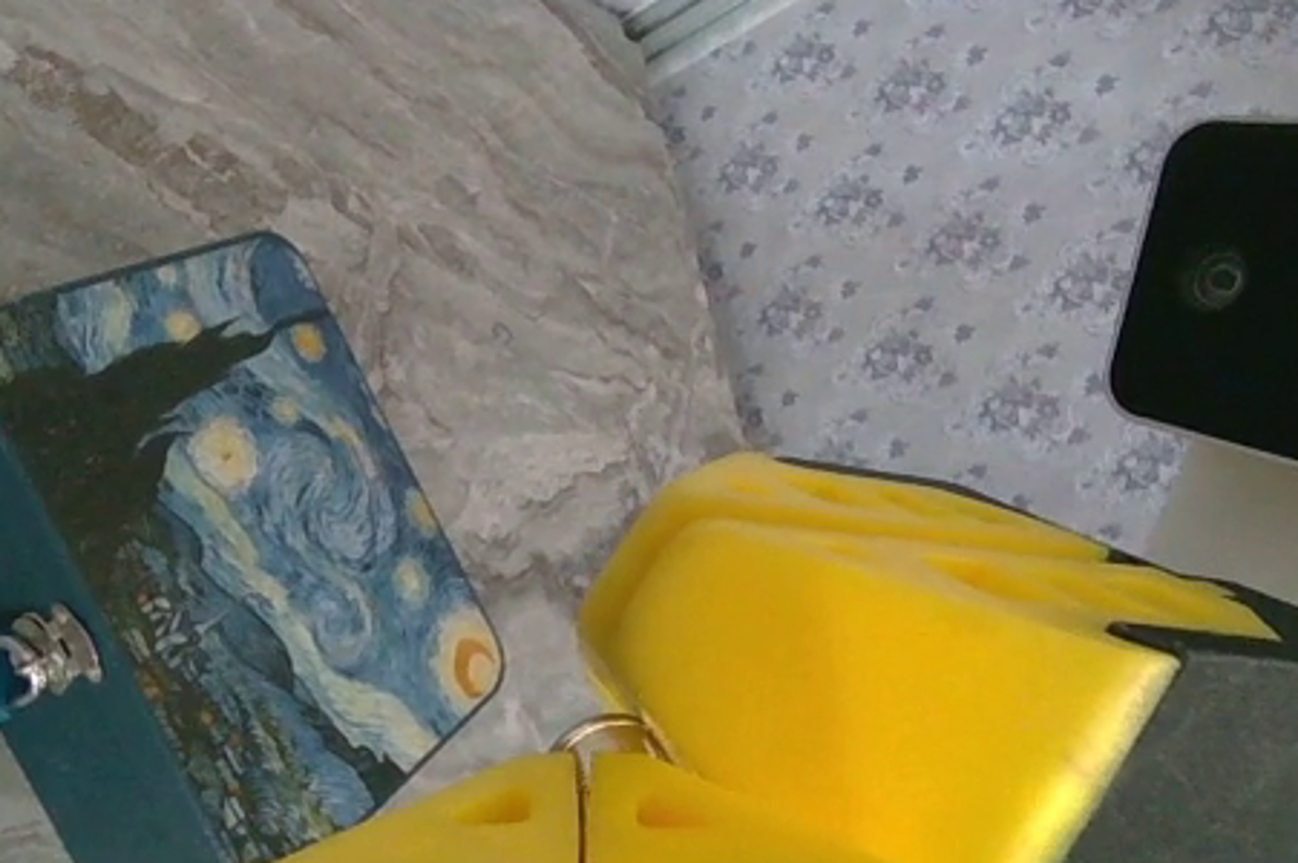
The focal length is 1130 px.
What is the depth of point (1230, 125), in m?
0.146
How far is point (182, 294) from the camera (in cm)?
33.6
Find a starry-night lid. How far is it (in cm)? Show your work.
Location: (182, 401)
Edge pixels: (110, 275), (393, 789)
Span in pixels = √((393 − 110)² + (789 − 275)²) = 587 px
Actual span ≈ 17.1 cm
Distance from the camera = focal length × actual span / span in pixels = 1130 × 17.1 / 587 = 32.9 cm
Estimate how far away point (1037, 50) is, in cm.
72.3
